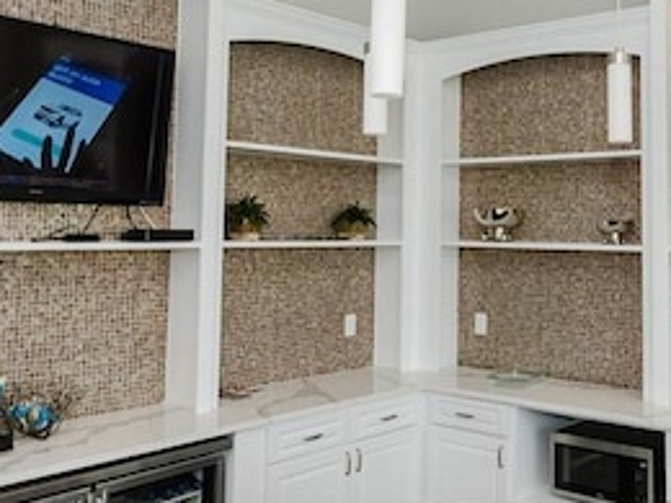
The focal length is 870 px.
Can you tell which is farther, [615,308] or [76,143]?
[615,308]

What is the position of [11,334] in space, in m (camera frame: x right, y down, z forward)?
(-1.14, 0.28, 3.33)

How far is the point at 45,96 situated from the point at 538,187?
233 centimetres

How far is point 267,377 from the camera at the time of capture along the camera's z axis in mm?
4190

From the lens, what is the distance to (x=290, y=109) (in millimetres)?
4220

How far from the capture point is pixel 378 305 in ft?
15.3

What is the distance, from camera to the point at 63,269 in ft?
11.4

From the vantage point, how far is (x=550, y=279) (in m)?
4.24

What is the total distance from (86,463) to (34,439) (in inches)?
13.1

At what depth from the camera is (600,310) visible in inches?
159

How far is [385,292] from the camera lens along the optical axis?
4.63 m

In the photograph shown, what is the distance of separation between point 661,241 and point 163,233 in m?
2.01

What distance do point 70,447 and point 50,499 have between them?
0.77 feet

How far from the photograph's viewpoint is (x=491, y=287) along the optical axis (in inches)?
177

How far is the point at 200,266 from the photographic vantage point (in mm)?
3569

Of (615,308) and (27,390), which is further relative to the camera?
(615,308)

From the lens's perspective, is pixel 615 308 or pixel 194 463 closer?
pixel 194 463

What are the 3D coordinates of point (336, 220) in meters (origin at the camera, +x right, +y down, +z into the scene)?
(0.02, -0.16, 4.37)

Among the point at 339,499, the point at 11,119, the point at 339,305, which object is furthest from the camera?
the point at 339,305

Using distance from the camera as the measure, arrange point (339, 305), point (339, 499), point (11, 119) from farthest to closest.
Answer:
point (339, 305) > point (339, 499) > point (11, 119)

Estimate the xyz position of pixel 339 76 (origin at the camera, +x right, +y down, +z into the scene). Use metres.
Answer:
(0.03, -0.90, 4.41)

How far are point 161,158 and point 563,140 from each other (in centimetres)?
191

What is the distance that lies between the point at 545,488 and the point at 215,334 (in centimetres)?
158
